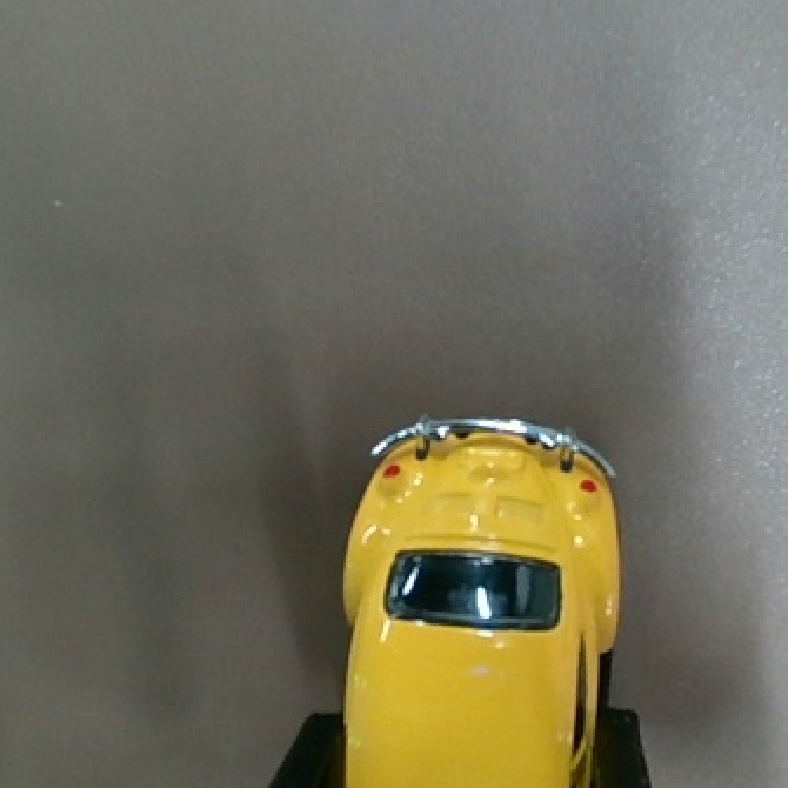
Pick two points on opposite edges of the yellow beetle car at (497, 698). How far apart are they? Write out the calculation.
True span ~ 3.7 cm
Edges: (346, 691), (597, 703)
Span in the image = sqrt((597 - 346)**2 + (703 - 691)**2) = 251 px
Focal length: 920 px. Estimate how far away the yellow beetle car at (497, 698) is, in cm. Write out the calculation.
Depth = focal length * true span / span in the image = 920 * 3.7 / 251 = 13.6 cm
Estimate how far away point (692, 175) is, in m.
0.156
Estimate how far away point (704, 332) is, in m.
0.159
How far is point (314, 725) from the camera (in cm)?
15.3
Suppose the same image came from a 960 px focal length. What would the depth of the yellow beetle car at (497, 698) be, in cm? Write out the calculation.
Depth = focal length * true span / span in the image = 960 * 3.7 / 251 = 14.2 cm
